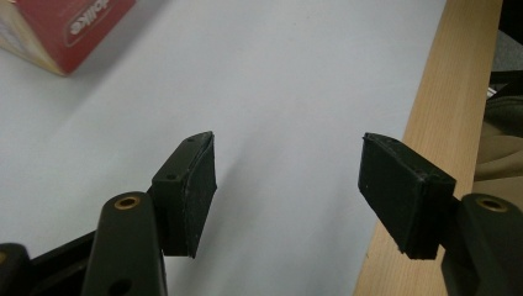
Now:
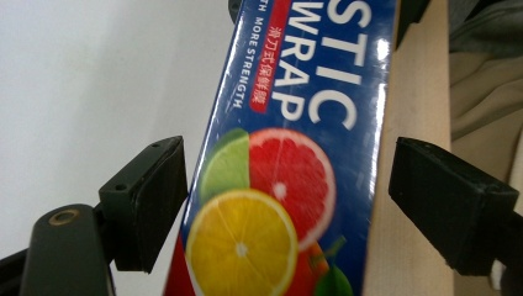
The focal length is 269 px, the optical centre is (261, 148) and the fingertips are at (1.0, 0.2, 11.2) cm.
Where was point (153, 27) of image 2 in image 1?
out of view
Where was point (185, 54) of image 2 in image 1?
out of view
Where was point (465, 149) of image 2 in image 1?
[486, 190]
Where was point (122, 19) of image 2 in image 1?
out of view
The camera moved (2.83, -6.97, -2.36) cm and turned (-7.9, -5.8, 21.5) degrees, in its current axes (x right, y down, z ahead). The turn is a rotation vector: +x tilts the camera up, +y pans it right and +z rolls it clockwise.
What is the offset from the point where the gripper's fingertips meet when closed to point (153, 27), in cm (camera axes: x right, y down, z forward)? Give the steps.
In image 1: out of view, so can't triangulate
Depth by eye ~ 20.4 cm
Right of the camera = (x - centre x) * depth / focal length = (153 - 261) * 20.4 / 269 = -8.2 cm
Down from the camera = (y - centre y) * depth / focal length = (27 - 148) * 20.4 / 269 = -9.2 cm
Offset = (right, down, depth) - fingertips = (-8.2, -9.2, 20.4) - (1.0, 0.2, 11.2) = (-9.2, -9.4, 9.2) cm
Would closing now pinch that exact spot? no
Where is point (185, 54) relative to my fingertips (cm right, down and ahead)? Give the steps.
In image 1: out of view, so can't triangulate
Depth by eye ~ 19.9 cm
Right of the camera = (x - centre x) * depth / focal length = (185 - 261) * 19.9 / 269 = -5.6 cm
Down from the camera = (y - centre y) * depth / focal length = (54 - 148) * 19.9 / 269 = -7.0 cm
Offset = (right, down, depth) - fingertips = (-5.6, -7.0, 19.9) - (1.0, 0.2, 11.2) = (-6.6, -7.2, 8.7) cm
Would closing now pinch that exact spot? no
